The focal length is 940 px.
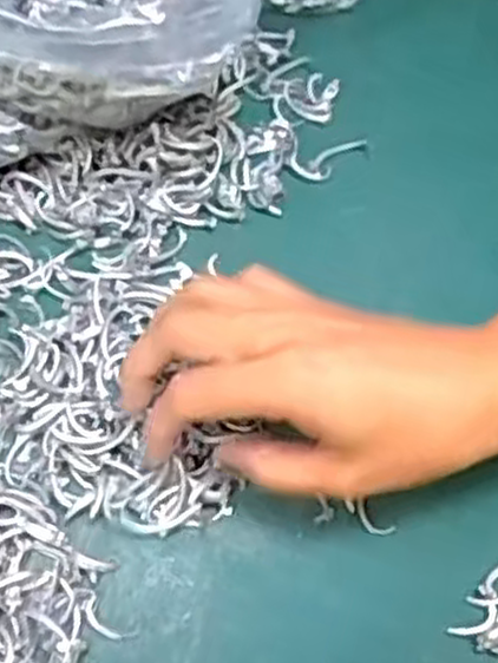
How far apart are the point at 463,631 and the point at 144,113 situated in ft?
0.870

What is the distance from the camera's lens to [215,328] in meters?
0.326

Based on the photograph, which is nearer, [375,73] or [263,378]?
[263,378]

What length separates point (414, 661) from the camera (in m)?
0.335

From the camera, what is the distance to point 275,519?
0.366 metres

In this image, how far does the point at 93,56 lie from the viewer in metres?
0.406

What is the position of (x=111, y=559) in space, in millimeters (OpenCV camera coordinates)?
(-53, 88, 353)

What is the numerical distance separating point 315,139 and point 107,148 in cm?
10.1

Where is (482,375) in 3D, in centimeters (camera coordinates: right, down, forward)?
(7.6, 1.5, 30.9)

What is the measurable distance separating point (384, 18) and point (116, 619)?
33.7 centimetres

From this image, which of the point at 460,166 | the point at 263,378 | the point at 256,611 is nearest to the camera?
the point at 263,378

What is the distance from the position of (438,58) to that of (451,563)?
10.63 inches

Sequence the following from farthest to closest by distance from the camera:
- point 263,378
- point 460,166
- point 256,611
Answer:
point 460,166, point 256,611, point 263,378

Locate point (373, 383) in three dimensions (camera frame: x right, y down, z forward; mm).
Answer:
(40, 17, 305)

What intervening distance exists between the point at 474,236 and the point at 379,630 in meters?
0.192

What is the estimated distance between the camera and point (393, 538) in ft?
1.179

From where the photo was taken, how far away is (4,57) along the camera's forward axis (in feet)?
1.330

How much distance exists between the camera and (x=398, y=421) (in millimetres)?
305

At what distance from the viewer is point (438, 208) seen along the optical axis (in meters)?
0.456

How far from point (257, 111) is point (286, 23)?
67 millimetres

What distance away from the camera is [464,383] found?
307 mm

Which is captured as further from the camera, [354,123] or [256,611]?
[354,123]
